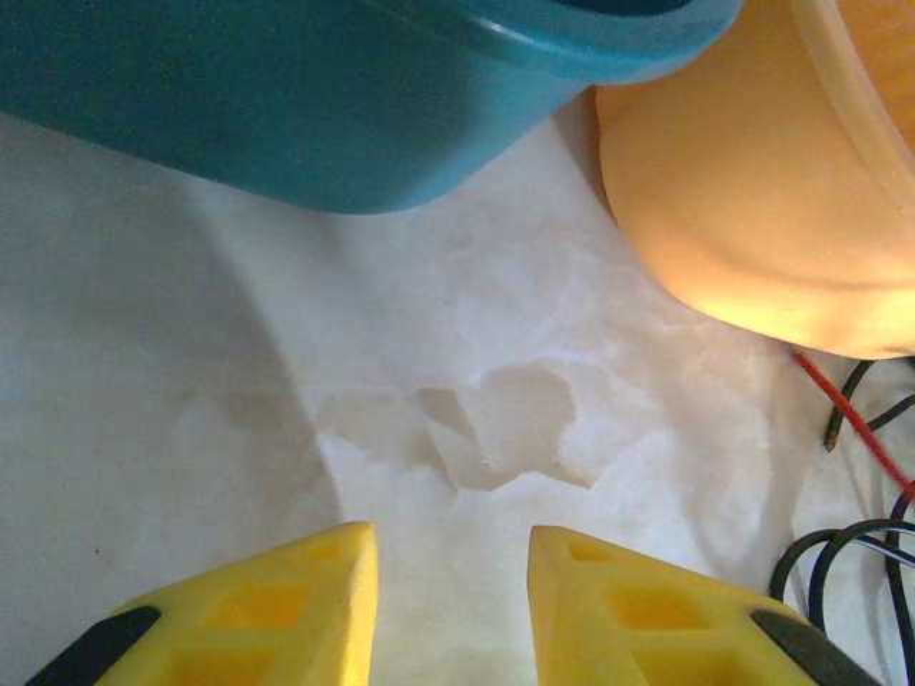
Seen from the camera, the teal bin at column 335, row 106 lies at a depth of 3 in.
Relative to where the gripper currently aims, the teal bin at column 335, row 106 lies 1 in left and 3 in up.
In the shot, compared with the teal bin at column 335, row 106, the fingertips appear lower.
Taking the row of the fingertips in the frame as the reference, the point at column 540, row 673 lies below it.
